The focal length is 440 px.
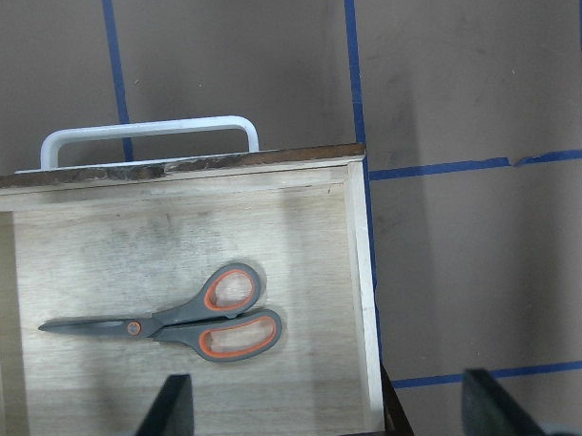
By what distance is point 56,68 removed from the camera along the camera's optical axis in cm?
44.3

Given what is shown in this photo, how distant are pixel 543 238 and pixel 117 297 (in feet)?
1.388

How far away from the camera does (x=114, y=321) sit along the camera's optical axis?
0.361 m

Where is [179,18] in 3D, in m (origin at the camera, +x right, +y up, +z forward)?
(-0.109, 0.196, 0.435)

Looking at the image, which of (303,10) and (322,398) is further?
(303,10)

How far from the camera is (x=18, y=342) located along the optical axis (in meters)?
0.364

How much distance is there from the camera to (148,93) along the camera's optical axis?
1.466 ft

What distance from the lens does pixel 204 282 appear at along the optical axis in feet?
1.186

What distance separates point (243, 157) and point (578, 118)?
0.363 meters

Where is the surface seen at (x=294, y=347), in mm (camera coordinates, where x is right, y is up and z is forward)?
(3, -106, 363)

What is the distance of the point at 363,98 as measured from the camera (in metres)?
0.447

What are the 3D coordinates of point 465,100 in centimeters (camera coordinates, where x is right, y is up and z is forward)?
(17.5, 11.8, 44.7)

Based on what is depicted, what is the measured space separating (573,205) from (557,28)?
0.180 m

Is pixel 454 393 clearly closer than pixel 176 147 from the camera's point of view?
No

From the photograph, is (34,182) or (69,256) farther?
(69,256)

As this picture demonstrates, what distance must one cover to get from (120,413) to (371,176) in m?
0.318

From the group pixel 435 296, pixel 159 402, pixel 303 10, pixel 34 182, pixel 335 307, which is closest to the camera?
pixel 159 402

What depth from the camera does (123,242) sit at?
0.360 metres

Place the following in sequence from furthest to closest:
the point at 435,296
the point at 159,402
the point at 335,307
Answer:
the point at 435,296 > the point at 335,307 > the point at 159,402

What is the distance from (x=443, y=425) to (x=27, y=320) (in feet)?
1.435

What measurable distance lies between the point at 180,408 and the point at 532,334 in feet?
1.519

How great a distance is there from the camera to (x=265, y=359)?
0.364 meters

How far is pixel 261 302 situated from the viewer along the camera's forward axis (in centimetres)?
36.2
